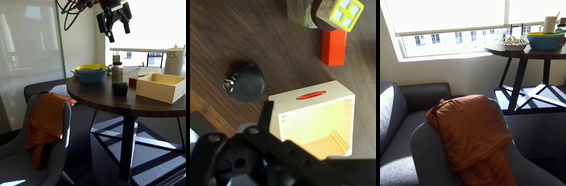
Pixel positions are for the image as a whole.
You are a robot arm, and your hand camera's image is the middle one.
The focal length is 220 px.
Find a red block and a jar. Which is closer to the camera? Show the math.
Red block: at (333, 49), depth ≈ 34.9 cm
Jar: at (298, 7), depth ≈ 27.9 cm
Comparison: 27.9 < 34.9
Closer: jar
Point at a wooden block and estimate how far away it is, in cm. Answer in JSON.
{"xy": [343, 11], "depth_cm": 20.3}
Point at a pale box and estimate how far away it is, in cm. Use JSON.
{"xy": [331, 91], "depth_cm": 37.7}
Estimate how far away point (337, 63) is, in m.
0.36
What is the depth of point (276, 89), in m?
0.38
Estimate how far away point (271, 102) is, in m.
0.15
